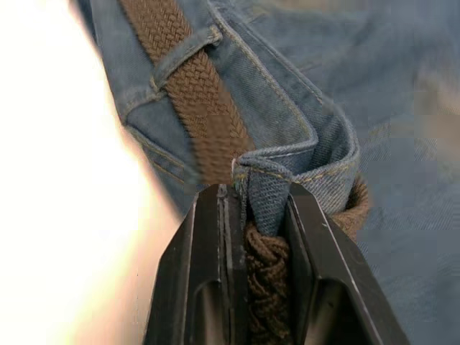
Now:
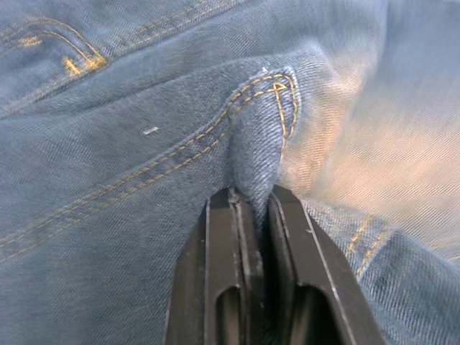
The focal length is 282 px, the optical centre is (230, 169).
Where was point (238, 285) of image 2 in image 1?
on the gripper
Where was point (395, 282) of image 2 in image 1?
out of view
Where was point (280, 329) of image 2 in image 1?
on the gripper
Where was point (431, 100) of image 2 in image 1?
out of view
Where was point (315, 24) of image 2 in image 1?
out of view
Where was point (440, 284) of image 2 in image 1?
out of view
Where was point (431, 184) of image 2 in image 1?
out of view
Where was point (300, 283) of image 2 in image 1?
on the gripper
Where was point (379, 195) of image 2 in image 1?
out of view
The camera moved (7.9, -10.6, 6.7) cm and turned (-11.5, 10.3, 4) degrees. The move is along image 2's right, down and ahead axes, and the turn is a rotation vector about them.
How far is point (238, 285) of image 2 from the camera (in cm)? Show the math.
Same point in image 1: it moves with the camera, so can't triangulate
Estimated depth ≈ 5.5 cm
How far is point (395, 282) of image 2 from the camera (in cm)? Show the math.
Same point in image 1: out of view, so can't triangulate
Estimated depth ≈ 8.9 cm
